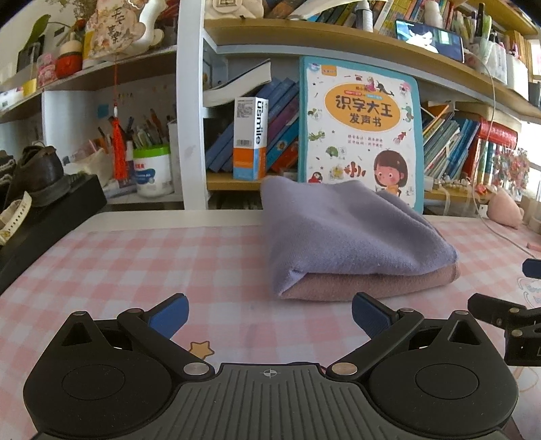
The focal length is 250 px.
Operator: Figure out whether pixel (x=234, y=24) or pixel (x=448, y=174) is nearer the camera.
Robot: pixel (x=234, y=24)
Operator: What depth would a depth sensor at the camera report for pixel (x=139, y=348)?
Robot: approx. 6.8cm
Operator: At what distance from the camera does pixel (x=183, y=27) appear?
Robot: approx. 28.4cm
